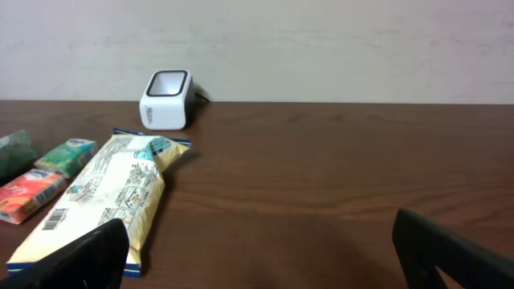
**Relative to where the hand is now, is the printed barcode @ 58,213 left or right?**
left

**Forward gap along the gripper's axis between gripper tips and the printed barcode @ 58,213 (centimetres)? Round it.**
15

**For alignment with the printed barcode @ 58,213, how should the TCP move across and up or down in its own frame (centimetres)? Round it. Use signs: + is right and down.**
-22, 12

